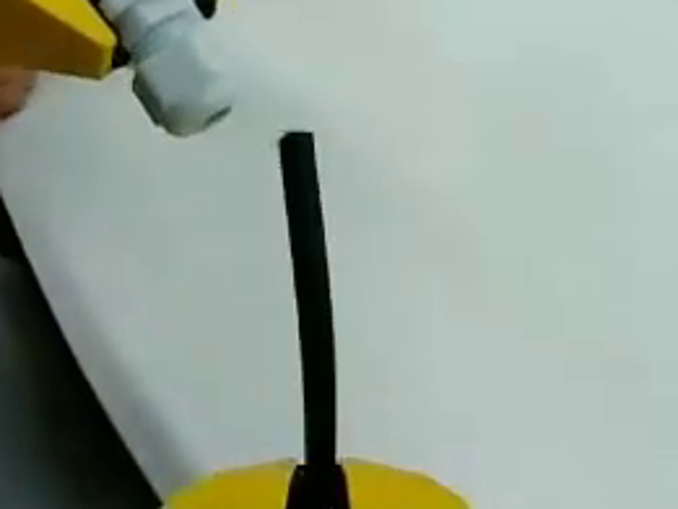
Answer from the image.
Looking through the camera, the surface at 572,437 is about 21 cm away.
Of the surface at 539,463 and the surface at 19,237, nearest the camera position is the surface at 539,463.
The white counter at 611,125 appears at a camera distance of 32 cm.
